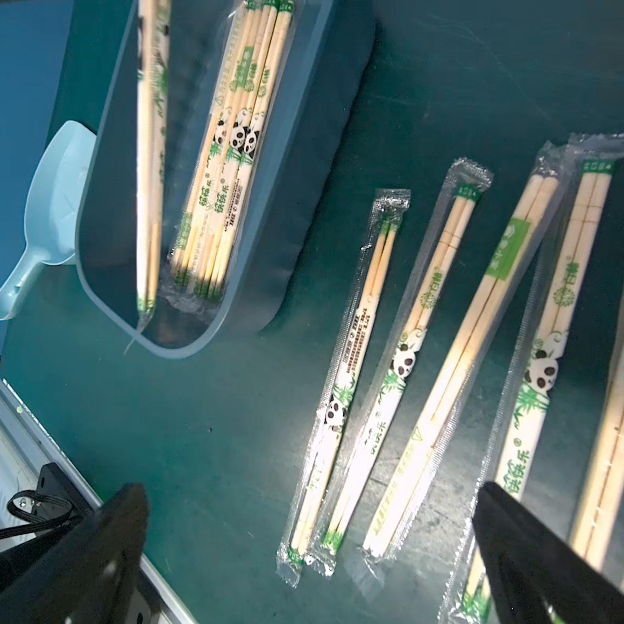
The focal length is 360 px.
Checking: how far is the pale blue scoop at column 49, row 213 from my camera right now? 39.8 cm.
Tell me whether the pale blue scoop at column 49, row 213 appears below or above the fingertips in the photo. Above.
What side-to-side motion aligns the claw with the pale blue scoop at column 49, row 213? Left: 28.1 cm.
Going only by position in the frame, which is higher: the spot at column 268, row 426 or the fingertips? The spot at column 268, row 426.
